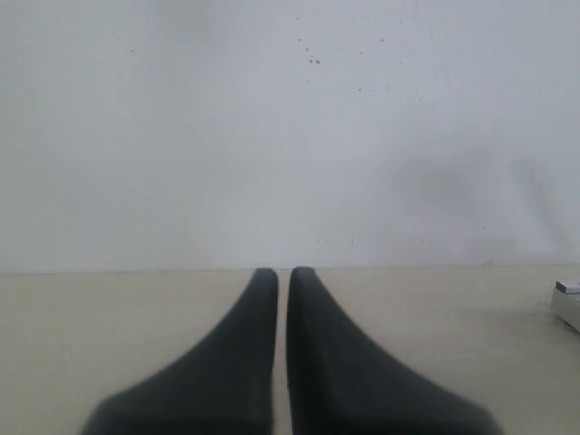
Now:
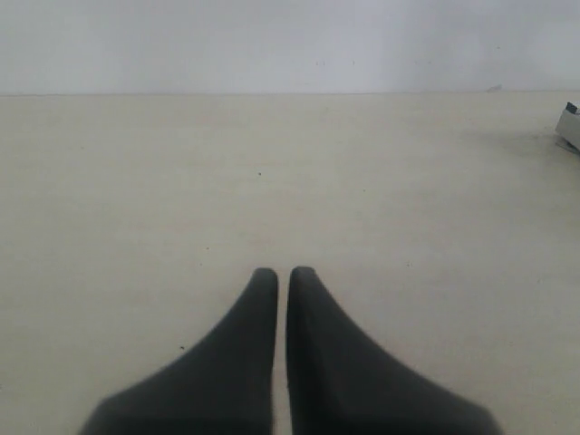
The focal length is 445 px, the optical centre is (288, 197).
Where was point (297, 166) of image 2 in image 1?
hidden
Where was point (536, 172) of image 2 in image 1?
[537, 353]
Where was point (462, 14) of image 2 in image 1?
[448, 200]
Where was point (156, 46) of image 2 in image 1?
[175, 226]
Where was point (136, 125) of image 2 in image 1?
[150, 299]
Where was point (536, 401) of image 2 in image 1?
out of view
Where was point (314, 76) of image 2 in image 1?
[318, 251]
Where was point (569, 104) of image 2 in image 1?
[558, 283]
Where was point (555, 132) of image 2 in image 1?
[550, 310]
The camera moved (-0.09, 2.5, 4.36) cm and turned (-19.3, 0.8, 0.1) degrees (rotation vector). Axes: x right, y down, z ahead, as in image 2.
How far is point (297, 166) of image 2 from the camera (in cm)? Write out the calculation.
In image 1: hidden, so can't triangulate
Estimated depth ≈ 51.7 cm
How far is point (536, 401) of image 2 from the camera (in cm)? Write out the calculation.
In image 1: out of view, so can't triangulate
Estimated depth ≈ 27.9 cm
